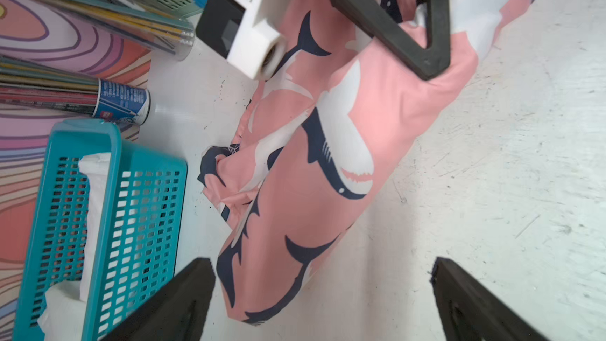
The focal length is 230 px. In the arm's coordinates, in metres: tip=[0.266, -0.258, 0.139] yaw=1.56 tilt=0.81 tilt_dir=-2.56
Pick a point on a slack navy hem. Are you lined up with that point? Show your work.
Slack navy hem: at (212, 162)
Where the gripper would land if lowered vertically: (394, 226)
Offset right in the image ≈ -0.200 m
Offset up in the image ≈ 0.058 m
Image right, in the arm's axes = (cos(yaw), sin(yaw)) = (cos(1.56), sin(1.56)) = (0.011, 1.000)
Image up, in the arm's axes = (-sin(yaw), cos(yaw)) = (-1.000, 0.011)
Move = offset right * image right + offset up * image up = -0.200 * (0.011, 1.000) + 0.058 * (-1.000, 0.011) = (-0.060, -0.199) m
Target = tip + move = (0.266, -0.258) + (-0.060, -0.199) = (0.206, -0.457) m
Length of the move = sqrt((-0.060)^2 + (-0.199)^2) = 0.208 m
Lined up (within 0.02 m)? 0.208 >= 0.02, so no
